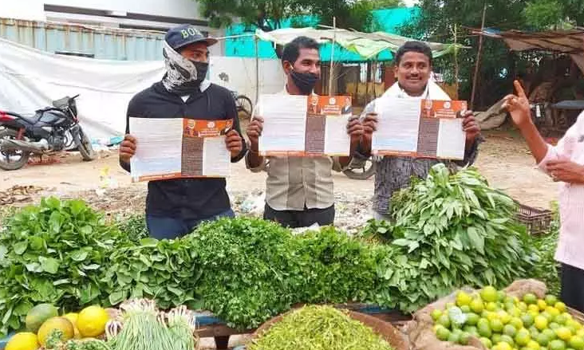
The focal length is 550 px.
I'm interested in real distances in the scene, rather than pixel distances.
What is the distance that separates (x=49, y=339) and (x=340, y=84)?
2413 cm

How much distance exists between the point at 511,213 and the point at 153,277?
6.87 feet

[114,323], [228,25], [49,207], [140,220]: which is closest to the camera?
[114,323]

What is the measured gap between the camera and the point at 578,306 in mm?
2969

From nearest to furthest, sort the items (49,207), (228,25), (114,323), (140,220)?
(114,323), (49,207), (140,220), (228,25)

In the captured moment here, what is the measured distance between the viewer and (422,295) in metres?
3.06

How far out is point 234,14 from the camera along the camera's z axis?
22705 millimetres

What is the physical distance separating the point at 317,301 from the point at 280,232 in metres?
0.42

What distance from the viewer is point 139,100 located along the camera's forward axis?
357cm

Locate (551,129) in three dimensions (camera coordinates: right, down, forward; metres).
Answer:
(8.30, -1.46, 17.91)

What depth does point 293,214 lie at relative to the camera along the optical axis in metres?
4.01

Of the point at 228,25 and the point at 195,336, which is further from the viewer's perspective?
the point at 228,25

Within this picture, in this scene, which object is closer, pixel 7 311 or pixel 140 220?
pixel 7 311

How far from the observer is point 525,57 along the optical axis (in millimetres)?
20451

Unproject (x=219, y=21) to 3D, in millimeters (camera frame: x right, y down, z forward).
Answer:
(-3059, -6514, 23078)

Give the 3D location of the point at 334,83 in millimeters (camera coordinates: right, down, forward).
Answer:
(1673, -3617, 21709)

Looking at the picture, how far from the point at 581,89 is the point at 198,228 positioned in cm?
1840

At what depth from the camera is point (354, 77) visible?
25.5 m

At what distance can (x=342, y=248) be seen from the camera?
2.97 metres

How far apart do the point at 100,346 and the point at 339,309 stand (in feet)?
3.85

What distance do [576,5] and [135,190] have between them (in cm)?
1187

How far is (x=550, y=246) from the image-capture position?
12.6ft

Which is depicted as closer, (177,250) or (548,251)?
(177,250)
